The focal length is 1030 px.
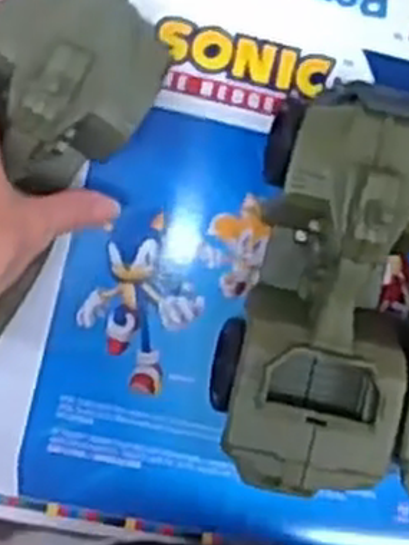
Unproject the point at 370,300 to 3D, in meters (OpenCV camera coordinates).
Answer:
(0.083, 0.013, 0.516)

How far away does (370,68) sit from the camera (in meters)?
0.522

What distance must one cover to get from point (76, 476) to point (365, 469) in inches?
5.80

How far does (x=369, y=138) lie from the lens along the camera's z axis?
1.510 ft

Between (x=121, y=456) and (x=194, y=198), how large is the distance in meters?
0.136

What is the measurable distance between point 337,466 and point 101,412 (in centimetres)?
12.4

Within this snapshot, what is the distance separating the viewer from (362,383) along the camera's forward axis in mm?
495

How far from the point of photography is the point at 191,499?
1.779ft

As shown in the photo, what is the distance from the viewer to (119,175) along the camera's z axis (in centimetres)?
51.3

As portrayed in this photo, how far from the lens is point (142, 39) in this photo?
1.443ft

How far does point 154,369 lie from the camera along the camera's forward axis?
1.729ft

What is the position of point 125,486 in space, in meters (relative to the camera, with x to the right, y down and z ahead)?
(-0.040, 0.108, 0.537)

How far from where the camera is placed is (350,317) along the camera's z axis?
47.6cm

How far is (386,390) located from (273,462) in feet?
0.202

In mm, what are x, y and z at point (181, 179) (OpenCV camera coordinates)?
(-12, -47, 516)

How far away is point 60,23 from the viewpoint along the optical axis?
1.411ft
